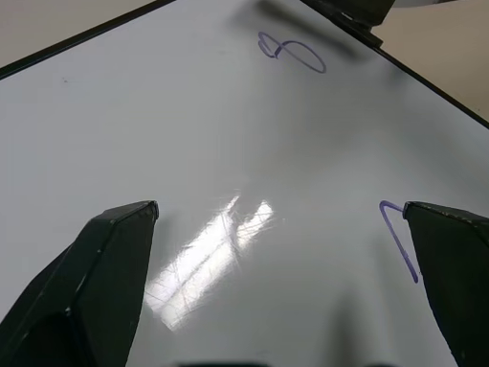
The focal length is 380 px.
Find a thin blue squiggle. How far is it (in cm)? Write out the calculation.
Position in the image: (263, 36)
Edge pixels: (259, 41), (324, 61)
Span in the image = √((324 - 259)² + (61 - 41)²) = 68 px
Actual span ≈ 3.5 cm
Distance from the camera = focal length · actual span / span in the image = 380 · 3.5 / 68 = 19.6 cm
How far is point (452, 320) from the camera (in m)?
0.08
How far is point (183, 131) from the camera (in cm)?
13.8
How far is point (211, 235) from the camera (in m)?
0.12
